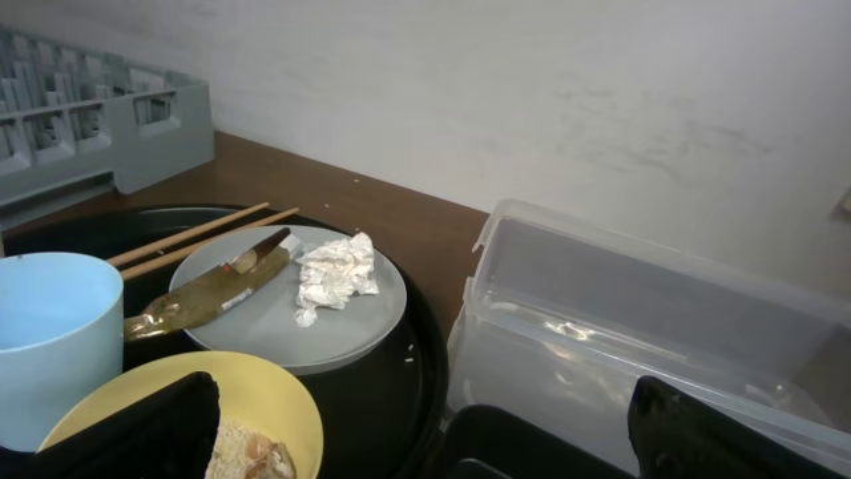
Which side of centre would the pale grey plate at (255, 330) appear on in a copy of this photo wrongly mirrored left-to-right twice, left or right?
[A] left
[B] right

A

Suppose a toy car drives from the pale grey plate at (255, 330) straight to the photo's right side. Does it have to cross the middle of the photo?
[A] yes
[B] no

A

